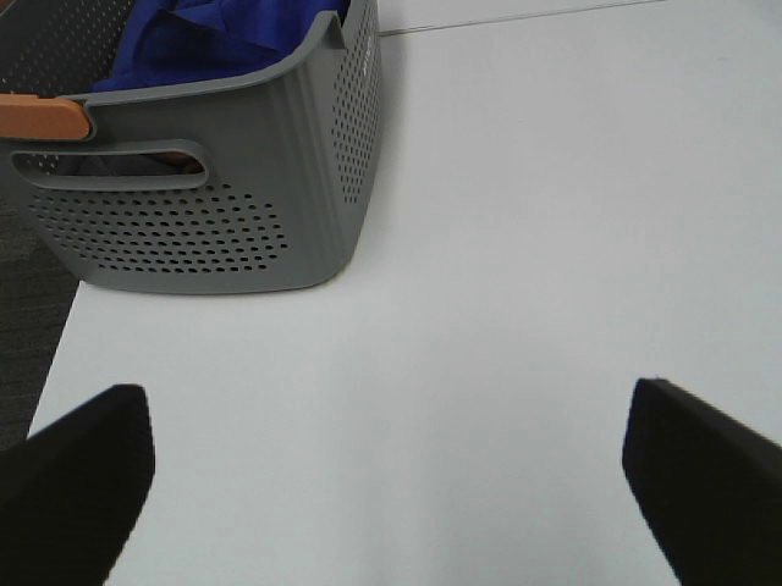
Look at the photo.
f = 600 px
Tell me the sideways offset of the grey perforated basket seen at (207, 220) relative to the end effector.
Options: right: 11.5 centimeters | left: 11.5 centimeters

left: 11.5 centimeters

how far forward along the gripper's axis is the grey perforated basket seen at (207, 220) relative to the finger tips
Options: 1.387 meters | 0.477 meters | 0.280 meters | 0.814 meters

0.280 meters

